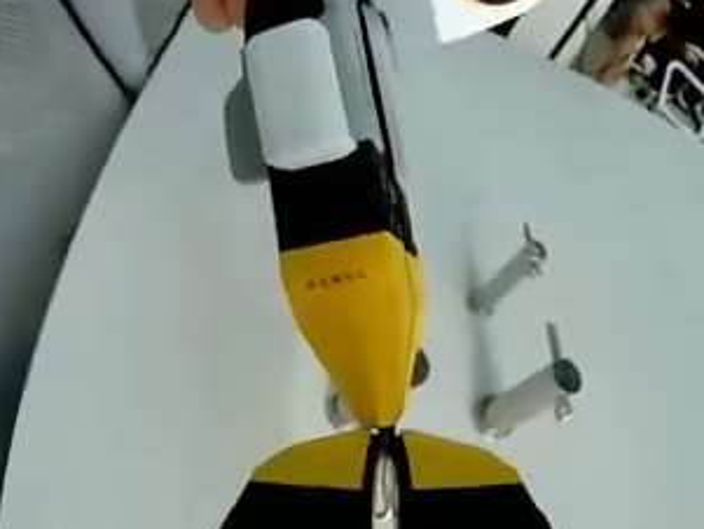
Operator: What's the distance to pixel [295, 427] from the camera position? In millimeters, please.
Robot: 222 mm
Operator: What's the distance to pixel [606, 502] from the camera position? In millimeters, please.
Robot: 252 mm
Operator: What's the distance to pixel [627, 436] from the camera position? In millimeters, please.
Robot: 286 mm
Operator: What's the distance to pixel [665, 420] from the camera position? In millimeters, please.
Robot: 307 mm
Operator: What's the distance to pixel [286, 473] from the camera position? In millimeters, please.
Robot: 92 mm
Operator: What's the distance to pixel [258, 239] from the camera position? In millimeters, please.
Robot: 274 mm
